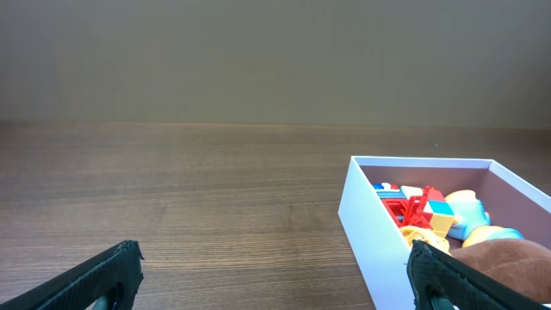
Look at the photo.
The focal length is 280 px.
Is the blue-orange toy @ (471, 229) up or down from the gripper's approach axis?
Down.
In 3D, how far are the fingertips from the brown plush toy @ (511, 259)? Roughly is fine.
About 24 centimeters.
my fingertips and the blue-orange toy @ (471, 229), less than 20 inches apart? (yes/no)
Yes.
